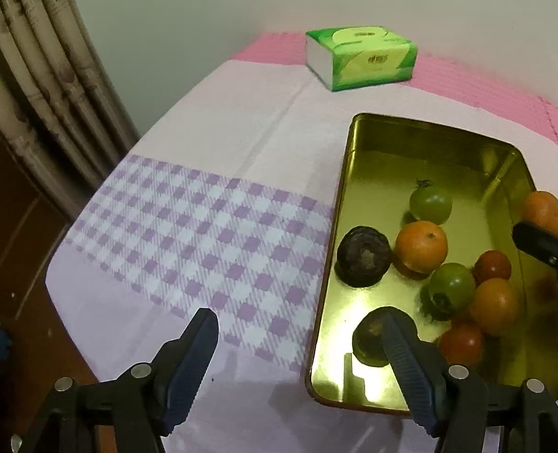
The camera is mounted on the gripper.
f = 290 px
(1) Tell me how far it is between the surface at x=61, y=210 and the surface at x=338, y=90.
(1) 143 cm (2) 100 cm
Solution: 2
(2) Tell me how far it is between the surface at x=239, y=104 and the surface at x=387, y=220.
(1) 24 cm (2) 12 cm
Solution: 1
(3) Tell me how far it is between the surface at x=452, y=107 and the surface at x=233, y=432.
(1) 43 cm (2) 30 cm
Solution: 1
